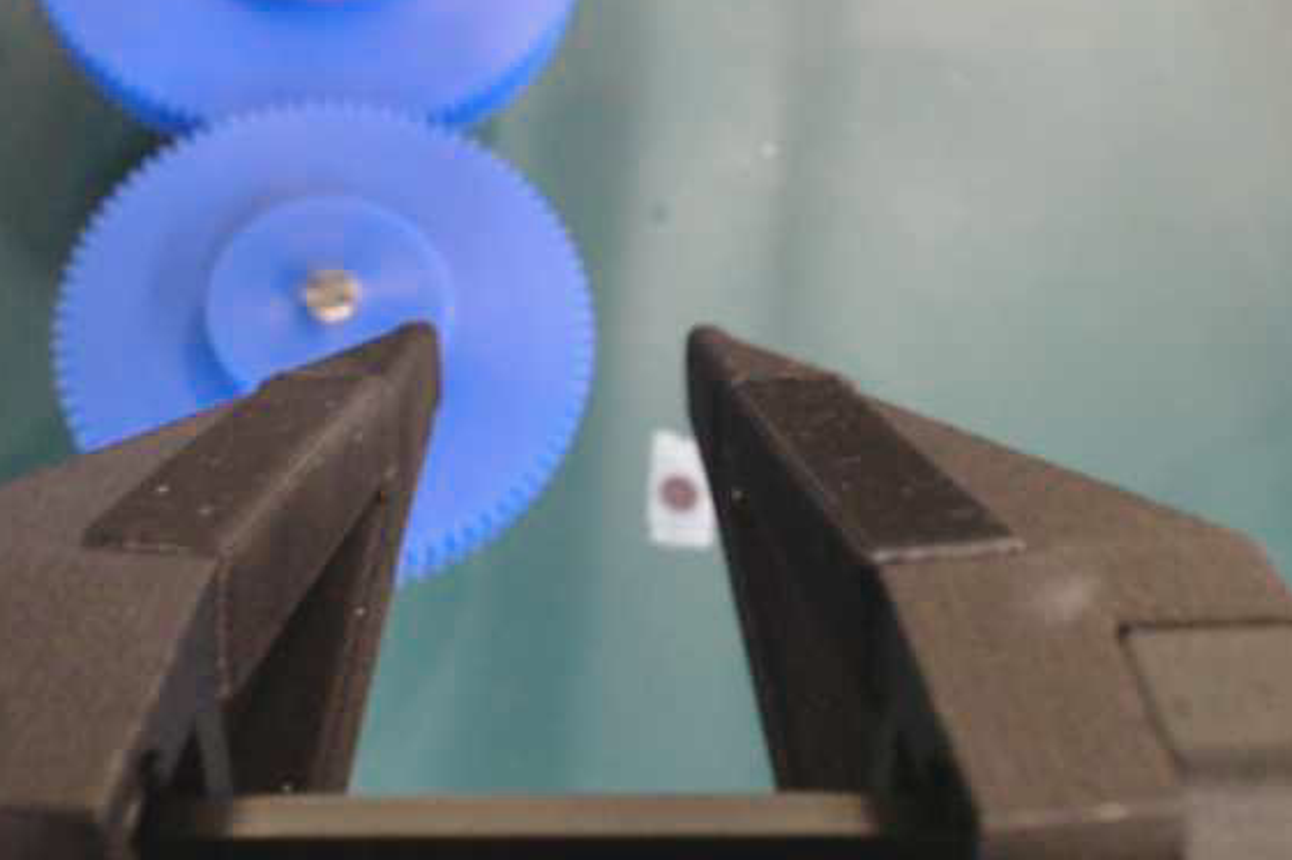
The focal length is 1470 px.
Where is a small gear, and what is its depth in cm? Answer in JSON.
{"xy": [504, 307], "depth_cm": 35.3}
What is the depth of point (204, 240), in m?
0.35
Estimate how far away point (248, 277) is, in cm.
33.5
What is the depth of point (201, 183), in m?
0.36
